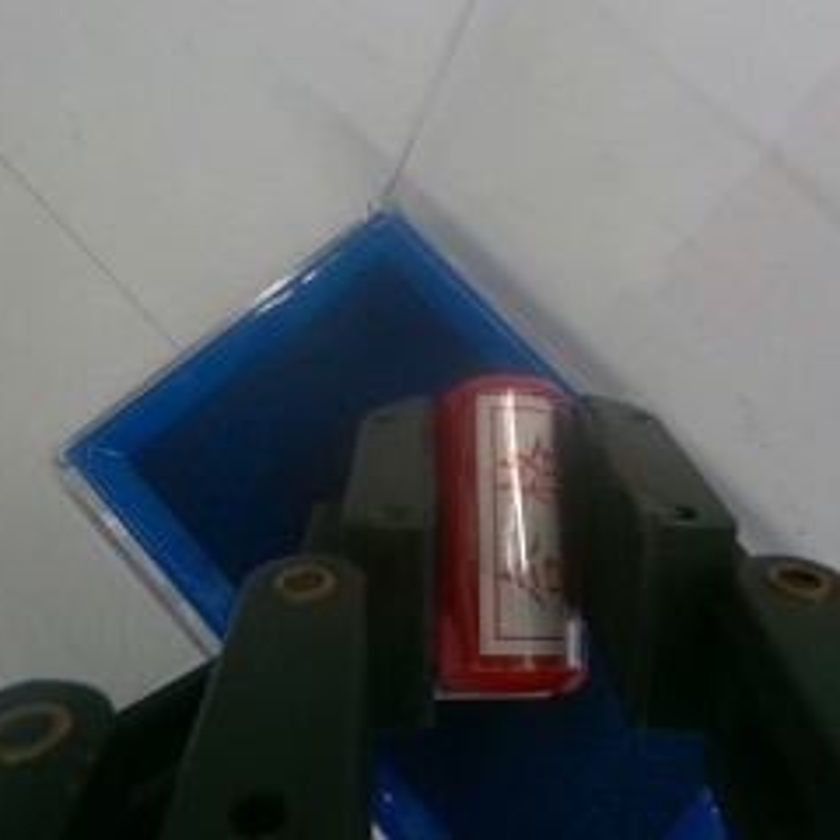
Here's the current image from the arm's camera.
**Next: overall length of the white label. Give it in millimetres. Number only.**
31

**how far between the red cylindrical stamp @ [512, 652] and the white label @ [523, 586]
Give it in millimetres. Number only.**
7

**Give me the depth of the white label. Give it in millimetres. Number only.**
84

**Estimate depth: the red cylindrical stamp. Give it in millimetres. Number only.**
83

